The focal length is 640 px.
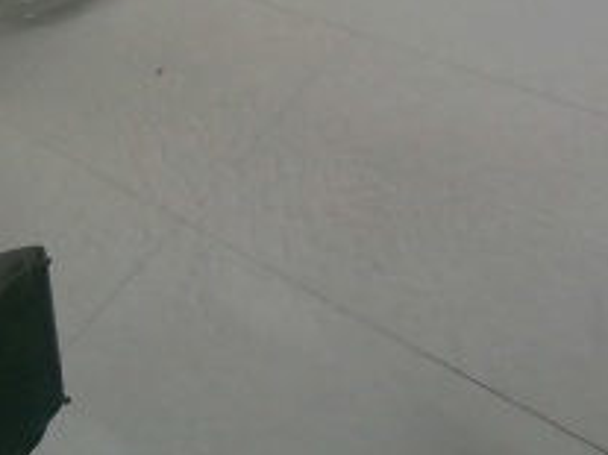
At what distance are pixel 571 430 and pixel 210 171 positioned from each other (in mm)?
122

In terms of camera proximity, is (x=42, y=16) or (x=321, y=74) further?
(x=42, y=16)

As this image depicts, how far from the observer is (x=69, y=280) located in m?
0.181

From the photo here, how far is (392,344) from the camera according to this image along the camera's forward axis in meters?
0.157

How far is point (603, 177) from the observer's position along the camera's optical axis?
0.577 ft

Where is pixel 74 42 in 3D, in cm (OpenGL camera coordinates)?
(-8.6, 7.0, -24.2)

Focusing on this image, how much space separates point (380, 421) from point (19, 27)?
20.8cm

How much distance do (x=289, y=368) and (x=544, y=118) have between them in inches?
4.21

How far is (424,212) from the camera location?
17.7cm

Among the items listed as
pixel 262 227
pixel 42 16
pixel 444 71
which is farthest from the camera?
pixel 42 16

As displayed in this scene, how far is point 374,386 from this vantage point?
5.98 inches

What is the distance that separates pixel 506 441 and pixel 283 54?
0.475ft

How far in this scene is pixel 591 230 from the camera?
16.7 centimetres

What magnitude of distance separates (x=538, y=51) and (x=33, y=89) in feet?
0.575

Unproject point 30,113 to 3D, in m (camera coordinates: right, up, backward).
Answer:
(-0.095, 0.040, -0.223)

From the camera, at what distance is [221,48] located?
0.228m

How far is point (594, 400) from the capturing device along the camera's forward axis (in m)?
0.143

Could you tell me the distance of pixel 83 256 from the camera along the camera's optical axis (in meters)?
0.185

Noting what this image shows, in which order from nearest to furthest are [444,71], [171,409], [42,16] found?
1. [171,409]
2. [444,71]
3. [42,16]

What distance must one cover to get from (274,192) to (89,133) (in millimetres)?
70

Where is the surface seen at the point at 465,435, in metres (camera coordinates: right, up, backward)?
(0.036, -0.047, -0.142)

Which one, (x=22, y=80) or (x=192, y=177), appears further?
(x=22, y=80)
